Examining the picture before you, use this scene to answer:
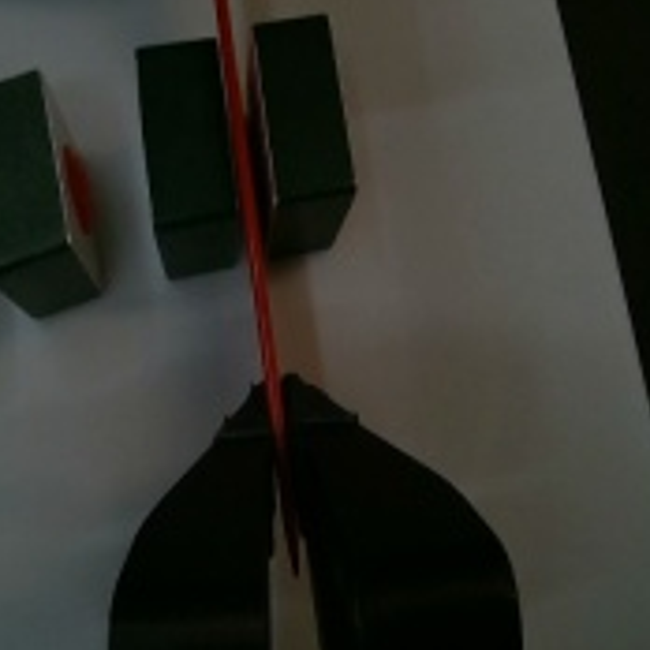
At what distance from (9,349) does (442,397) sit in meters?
0.117

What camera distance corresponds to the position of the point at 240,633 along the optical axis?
0.229 ft

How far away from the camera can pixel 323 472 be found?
0.097 m

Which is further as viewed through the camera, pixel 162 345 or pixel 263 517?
pixel 162 345

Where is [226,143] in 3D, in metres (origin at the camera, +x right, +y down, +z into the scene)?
(-0.022, -0.030, 0.127)

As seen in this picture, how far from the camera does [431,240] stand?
0.546 feet

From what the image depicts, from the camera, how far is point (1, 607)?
5.34 inches

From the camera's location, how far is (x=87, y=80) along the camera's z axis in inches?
6.42

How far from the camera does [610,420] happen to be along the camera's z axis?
16.3 cm

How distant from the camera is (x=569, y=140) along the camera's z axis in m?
0.177

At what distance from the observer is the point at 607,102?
7.13 inches

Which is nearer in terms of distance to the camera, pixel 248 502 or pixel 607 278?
pixel 248 502

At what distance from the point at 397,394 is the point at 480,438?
24 mm

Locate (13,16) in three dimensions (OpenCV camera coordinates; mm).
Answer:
(-93, -70, 164)

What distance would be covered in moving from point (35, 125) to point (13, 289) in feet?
0.093

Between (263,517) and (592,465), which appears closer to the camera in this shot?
(263,517)

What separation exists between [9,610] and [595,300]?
168mm
